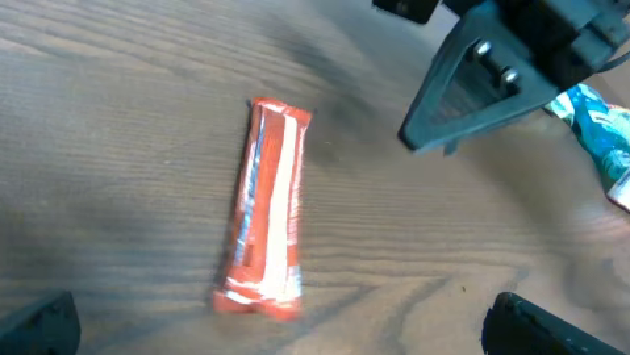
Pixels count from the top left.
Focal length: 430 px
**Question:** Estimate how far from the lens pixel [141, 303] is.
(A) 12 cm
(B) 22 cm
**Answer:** B

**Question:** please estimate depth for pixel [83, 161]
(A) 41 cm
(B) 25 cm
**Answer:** B

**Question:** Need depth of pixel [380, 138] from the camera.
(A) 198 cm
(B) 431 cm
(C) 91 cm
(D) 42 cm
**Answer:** D

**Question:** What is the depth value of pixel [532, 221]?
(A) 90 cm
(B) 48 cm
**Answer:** B

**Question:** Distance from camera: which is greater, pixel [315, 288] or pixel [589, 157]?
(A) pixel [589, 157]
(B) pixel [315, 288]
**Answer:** A

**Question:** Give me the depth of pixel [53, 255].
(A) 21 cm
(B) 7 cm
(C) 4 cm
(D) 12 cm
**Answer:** A

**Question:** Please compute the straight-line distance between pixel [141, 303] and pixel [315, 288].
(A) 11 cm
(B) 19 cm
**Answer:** A

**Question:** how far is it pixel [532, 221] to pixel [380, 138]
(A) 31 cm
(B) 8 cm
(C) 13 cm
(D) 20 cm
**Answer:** D

